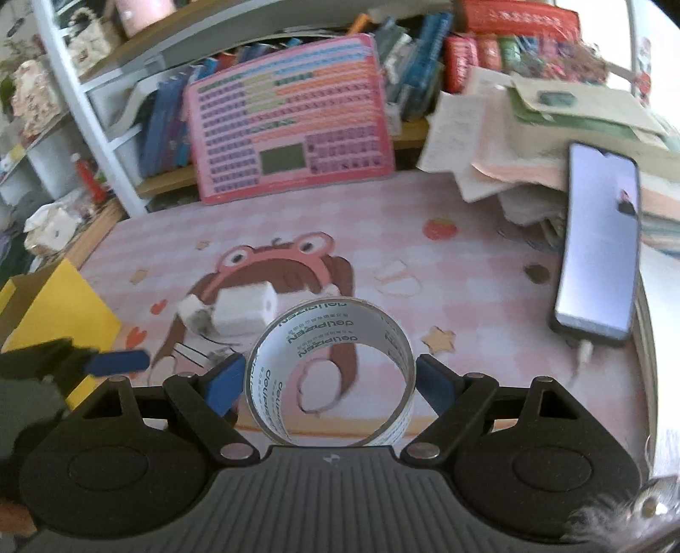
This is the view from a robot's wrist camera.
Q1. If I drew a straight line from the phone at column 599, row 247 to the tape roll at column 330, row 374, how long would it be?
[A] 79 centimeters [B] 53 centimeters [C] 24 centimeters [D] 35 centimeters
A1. C

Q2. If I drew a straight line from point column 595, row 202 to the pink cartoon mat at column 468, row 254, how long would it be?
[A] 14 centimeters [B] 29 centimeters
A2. A

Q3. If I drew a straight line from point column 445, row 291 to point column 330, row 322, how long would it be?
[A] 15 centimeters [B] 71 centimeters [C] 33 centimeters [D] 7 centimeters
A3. A

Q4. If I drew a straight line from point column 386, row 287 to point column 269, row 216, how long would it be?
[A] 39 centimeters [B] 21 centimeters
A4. B

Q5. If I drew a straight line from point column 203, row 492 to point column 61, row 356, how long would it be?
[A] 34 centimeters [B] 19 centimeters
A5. B

